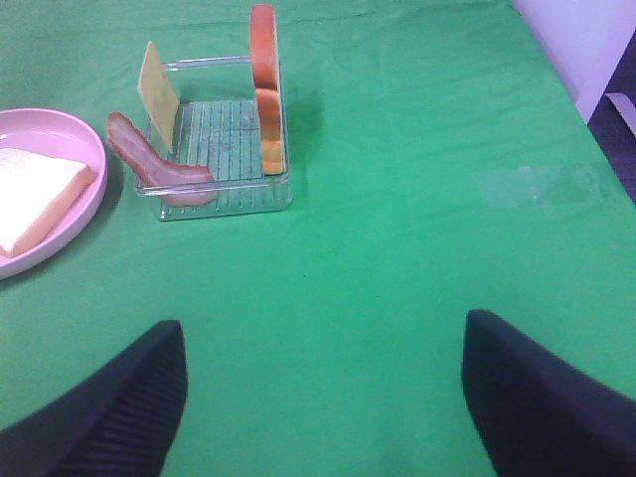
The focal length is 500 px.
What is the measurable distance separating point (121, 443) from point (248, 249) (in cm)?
35.1

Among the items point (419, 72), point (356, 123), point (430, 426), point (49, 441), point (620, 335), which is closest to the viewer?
point (49, 441)

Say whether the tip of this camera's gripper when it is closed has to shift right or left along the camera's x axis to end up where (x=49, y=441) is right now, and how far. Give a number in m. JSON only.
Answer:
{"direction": "left", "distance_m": 0.038}

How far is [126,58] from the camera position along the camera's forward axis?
2.053 ft

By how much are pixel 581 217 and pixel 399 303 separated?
190mm

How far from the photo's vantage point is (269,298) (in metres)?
0.402

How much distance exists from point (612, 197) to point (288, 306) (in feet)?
1.026

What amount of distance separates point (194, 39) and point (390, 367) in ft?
1.620

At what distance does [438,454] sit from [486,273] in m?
0.150

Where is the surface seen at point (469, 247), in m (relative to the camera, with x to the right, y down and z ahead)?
(0.130, 0.024, 0.428)

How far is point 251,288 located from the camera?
409 mm

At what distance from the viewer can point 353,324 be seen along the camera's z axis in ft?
1.264

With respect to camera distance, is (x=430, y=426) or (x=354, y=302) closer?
(x=430, y=426)

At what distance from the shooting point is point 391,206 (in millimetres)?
460

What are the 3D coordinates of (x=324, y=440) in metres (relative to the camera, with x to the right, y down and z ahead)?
(0.004, 0.146, 0.333)

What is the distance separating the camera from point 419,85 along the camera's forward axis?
575 millimetres

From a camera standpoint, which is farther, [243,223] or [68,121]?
[68,121]

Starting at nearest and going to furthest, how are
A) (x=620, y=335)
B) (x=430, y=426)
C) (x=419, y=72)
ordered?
(x=430, y=426), (x=620, y=335), (x=419, y=72)

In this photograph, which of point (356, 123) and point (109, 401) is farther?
point (356, 123)

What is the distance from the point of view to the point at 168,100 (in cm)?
53.1

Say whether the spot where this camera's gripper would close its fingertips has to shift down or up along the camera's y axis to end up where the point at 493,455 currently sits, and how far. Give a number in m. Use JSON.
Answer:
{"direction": "down", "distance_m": 0.018}

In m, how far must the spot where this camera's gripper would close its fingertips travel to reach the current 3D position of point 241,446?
0.247

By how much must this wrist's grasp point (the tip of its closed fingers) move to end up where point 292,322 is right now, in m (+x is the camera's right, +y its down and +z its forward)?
(-0.020, 0.048, 0.268)

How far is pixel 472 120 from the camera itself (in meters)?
0.534

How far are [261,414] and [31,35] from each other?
0.603 meters

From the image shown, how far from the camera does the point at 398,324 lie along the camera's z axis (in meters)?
0.384

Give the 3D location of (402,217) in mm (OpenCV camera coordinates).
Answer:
(77, -3, 452)
